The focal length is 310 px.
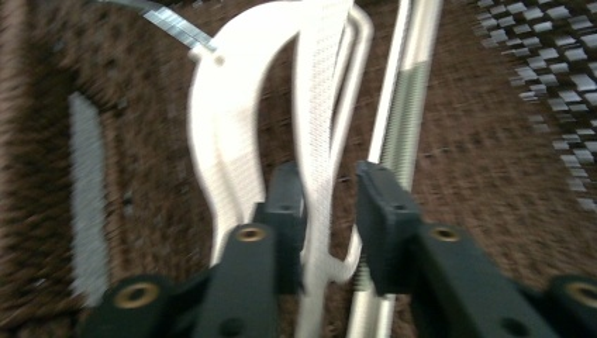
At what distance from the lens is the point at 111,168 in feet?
0.42

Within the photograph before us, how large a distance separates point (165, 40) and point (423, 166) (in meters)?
0.21

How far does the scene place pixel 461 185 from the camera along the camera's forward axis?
0.19 metres

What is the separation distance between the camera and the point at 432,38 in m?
0.23

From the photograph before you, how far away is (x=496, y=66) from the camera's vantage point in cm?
22.2

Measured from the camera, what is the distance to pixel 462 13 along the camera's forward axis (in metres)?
0.24

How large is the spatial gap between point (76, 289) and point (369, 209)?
0.303ft

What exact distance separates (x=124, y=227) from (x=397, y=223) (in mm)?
111

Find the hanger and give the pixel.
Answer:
(320,141)

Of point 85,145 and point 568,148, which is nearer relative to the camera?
point 85,145

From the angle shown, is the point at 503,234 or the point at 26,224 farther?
the point at 503,234

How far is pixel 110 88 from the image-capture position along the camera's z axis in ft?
0.47

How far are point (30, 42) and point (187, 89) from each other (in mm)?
127

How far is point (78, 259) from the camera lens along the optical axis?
97mm

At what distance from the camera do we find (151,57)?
0.21 meters

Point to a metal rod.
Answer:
(403, 141)

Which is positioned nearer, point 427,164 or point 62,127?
point 62,127

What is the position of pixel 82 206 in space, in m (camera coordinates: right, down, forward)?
(-0.075, 0.013, 0.105)

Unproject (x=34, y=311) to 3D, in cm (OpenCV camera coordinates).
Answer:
(-6.7, 3.6, 7.7)
